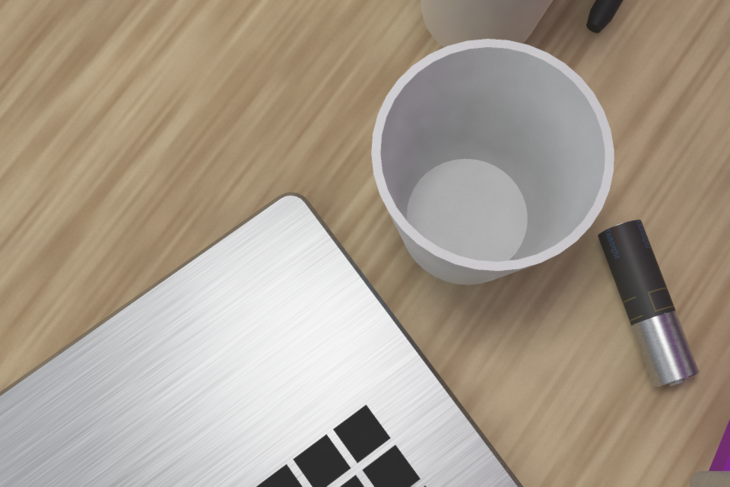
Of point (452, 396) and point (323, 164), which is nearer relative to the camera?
point (452, 396)

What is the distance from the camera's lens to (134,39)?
17.10 inches

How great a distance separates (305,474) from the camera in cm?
38.0

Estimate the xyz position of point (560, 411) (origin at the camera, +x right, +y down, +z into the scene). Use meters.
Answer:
(0.078, 0.067, 0.398)

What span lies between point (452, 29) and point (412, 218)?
0.259ft

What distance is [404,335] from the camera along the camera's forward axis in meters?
0.39

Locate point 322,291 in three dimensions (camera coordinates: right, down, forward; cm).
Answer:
(-1.7, 1.9, 39.7)

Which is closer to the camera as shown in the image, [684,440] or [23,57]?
[684,440]

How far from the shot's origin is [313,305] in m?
0.40

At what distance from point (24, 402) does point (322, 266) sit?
5.02 inches

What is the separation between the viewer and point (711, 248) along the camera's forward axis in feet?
1.35

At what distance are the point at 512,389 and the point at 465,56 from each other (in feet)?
0.46

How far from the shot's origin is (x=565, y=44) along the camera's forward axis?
433 mm

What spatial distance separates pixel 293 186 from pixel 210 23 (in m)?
0.08

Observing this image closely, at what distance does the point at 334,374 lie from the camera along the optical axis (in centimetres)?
39.0

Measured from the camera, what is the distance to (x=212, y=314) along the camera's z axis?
15.56 inches

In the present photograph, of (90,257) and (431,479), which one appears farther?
(90,257)
